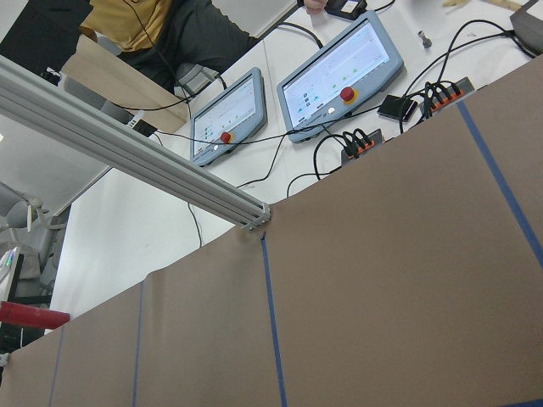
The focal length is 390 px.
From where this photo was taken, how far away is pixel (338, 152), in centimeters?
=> Looks like 84.6 cm.
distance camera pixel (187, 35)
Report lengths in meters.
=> 1.465 m from the camera.
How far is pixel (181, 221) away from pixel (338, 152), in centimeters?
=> About 53.6 cm.
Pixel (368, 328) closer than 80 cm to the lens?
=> yes
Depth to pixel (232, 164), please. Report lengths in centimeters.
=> Depth: 109.1 cm.
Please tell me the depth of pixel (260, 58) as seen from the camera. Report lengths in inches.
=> Around 47.2 in.
